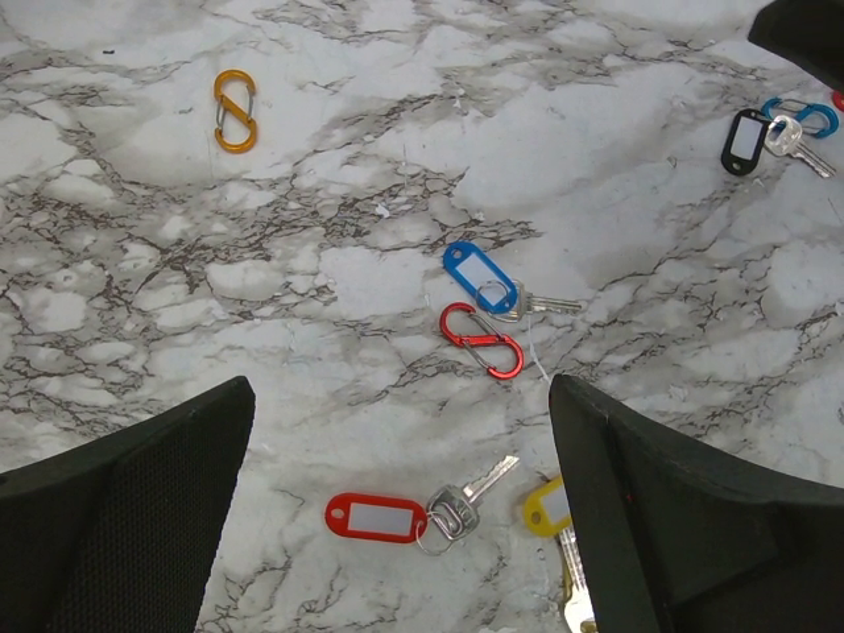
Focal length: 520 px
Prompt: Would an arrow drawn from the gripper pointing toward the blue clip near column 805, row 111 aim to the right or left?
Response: right

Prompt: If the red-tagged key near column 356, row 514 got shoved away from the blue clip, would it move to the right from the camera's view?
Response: no

